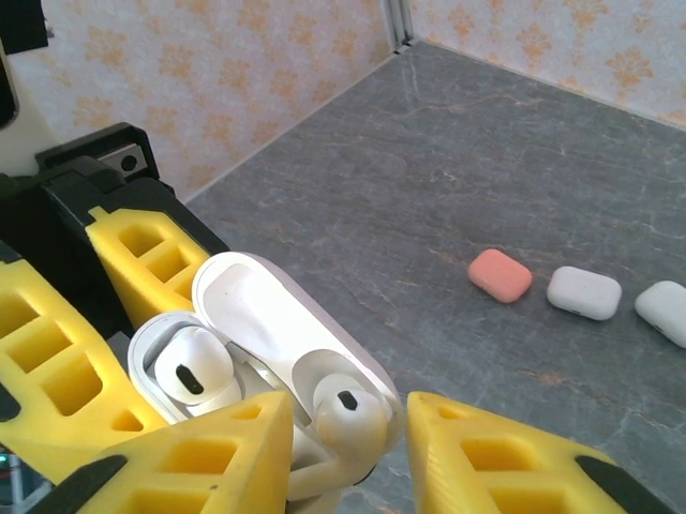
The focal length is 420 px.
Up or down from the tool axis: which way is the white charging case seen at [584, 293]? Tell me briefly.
It's down.
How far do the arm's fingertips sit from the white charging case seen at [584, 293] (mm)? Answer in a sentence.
The gap from the gripper tips to the white charging case seen at [584, 293] is around 367 mm.
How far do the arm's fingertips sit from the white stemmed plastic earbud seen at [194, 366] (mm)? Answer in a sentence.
The gap from the gripper tips to the white stemmed plastic earbud seen at [194, 366] is around 35 mm.
